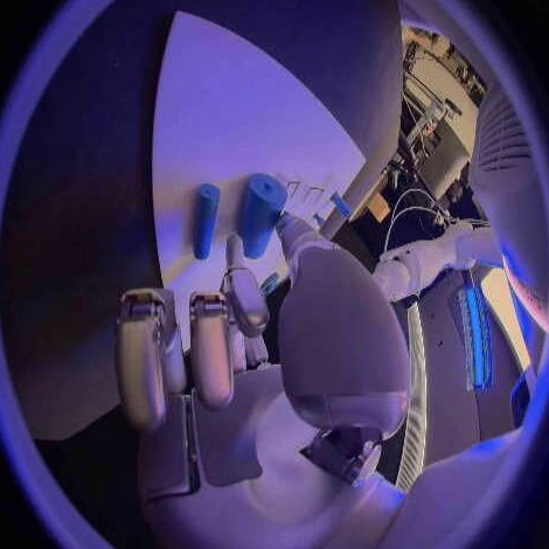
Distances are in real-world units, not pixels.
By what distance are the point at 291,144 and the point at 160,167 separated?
107 millimetres

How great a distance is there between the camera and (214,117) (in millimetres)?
67

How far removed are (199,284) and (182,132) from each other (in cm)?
13.6

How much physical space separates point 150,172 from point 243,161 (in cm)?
6.5

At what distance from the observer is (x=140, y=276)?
10.0 cm

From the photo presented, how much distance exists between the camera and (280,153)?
123 millimetres

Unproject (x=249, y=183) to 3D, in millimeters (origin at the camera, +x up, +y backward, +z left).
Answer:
(57, -116, 20)

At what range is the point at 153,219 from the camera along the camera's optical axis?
82mm

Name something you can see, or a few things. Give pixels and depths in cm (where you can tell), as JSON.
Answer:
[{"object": "thinner blue peg", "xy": [206, 220], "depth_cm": 9.5}, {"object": "thick blue cylinder", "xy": [261, 214]}]

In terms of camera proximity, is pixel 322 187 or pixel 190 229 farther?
pixel 322 187

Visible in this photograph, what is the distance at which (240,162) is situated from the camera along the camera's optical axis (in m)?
0.103

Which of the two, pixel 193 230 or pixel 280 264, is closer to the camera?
pixel 193 230

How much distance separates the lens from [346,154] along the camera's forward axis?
0.676ft

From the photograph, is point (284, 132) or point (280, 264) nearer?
point (284, 132)

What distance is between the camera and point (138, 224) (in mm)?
76

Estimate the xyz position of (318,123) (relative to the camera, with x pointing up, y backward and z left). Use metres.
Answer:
(0.117, -0.122, -0.042)

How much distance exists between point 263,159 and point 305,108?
0.166 feet

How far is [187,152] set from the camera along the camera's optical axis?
7.0cm
